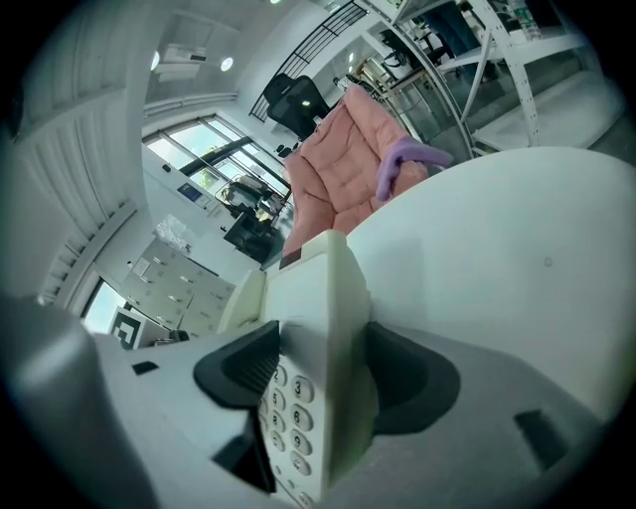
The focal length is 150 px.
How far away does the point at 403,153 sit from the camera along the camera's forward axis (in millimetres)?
284

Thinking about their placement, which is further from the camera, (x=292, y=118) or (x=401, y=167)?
(x=292, y=118)

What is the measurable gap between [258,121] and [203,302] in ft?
22.527

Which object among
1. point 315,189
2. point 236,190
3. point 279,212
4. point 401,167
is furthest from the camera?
point 279,212

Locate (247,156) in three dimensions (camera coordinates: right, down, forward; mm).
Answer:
(-2369, -3043, 4118)

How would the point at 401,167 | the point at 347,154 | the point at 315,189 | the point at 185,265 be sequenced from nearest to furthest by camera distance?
the point at 401,167, the point at 347,154, the point at 315,189, the point at 185,265

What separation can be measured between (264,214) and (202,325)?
2794mm

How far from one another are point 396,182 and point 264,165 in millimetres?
5320

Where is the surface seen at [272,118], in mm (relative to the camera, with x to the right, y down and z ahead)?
(-429, -1174, 1047)

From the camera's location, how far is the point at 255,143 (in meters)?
4.602

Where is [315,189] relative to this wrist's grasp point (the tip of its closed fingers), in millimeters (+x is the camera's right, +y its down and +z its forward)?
(-23, -403, 720)

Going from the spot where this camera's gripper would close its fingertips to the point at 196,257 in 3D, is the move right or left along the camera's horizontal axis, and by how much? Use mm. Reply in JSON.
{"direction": "left", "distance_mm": 1711}

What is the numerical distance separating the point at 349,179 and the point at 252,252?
6.815 feet

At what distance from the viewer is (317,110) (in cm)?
104.3

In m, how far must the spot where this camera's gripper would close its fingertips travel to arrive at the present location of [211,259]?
2.328

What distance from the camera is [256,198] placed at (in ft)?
9.976

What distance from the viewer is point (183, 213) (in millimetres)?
2061

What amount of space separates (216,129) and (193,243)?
4.614 meters

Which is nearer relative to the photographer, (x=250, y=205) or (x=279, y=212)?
(x=250, y=205)

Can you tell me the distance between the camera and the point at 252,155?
13.971 feet

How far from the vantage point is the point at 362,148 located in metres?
0.643

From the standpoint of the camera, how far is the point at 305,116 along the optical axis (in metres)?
1.052

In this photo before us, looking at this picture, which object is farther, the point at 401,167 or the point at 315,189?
the point at 315,189

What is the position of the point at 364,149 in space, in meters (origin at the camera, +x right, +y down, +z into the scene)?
(0.213, -0.493, 0.638)

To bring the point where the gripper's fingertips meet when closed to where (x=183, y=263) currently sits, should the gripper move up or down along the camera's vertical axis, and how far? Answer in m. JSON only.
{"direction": "down", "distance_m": 0.133}

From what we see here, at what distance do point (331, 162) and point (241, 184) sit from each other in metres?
2.947

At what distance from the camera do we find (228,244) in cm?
208.3
